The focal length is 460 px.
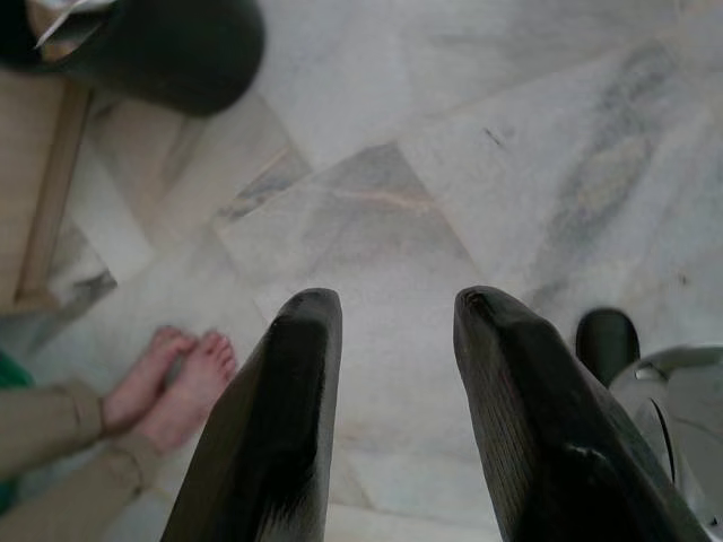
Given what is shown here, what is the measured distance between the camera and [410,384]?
67.5cm

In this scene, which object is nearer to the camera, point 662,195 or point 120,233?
point 662,195

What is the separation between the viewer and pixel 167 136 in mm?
809

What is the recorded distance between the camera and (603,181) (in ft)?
1.92

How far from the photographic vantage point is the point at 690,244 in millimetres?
559

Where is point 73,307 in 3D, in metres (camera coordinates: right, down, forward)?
(-0.560, 0.071, 0.881)

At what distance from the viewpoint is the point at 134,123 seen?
831 mm

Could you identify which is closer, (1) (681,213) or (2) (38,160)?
(1) (681,213)

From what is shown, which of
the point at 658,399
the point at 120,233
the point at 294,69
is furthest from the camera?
the point at 120,233

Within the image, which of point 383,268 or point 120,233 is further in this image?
point 120,233

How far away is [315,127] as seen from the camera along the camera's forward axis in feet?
2.29

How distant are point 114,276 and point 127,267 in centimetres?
3.4

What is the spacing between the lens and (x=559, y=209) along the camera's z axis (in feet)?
1.97

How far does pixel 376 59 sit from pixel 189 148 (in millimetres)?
359

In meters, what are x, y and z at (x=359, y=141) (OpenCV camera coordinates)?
(-0.007, -0.191, 0.678)

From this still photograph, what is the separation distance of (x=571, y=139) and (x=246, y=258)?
1.674 feet

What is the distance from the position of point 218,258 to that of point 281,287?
130mm

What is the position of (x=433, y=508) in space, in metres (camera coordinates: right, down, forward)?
(0.102, 0.351, 0.674)

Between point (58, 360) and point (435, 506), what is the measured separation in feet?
2.50

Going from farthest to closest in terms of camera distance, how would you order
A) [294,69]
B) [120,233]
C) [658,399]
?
[120,233], [294,69], [658,399]

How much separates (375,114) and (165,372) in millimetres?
537

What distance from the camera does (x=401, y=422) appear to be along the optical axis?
0.68 meters

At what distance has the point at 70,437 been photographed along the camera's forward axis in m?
0.65
